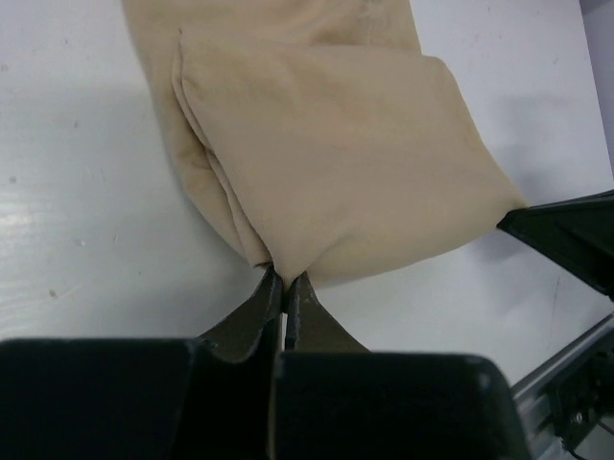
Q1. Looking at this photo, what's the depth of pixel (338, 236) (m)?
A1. 0.167 meters or so.

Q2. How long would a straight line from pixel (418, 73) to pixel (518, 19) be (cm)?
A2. Somewhere around 26.2 centimeters.

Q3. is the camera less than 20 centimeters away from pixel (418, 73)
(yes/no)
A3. No.

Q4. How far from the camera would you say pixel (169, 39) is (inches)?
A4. Roughly 7.7 inches.

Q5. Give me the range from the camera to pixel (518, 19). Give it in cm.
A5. Maybe 43.2 centimeters.

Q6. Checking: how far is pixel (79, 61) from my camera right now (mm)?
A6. About 176 millimeters from the camera.

